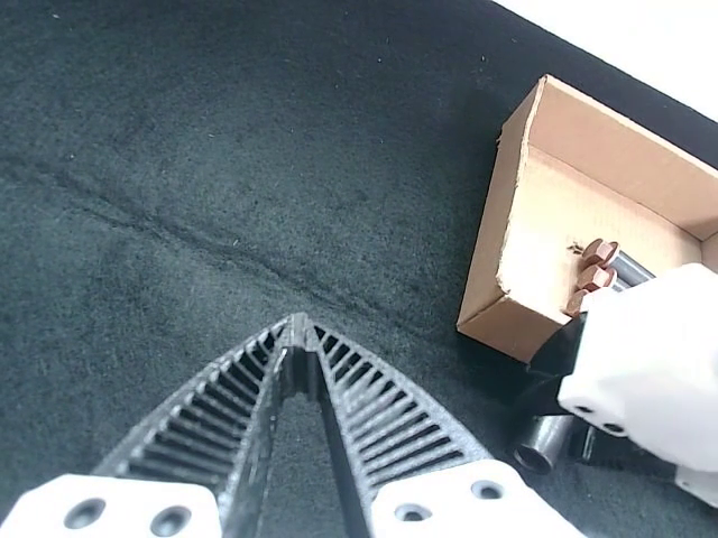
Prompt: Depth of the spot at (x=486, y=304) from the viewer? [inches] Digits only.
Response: 8.0

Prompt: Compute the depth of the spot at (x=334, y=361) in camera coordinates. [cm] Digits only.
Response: 11.4

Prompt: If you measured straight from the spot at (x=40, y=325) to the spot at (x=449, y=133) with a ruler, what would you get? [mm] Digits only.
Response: 222

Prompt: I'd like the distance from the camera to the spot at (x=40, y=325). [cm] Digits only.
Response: 17.0

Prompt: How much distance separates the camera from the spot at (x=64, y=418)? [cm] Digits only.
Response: 15.9

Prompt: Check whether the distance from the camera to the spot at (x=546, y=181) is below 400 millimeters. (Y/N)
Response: Y

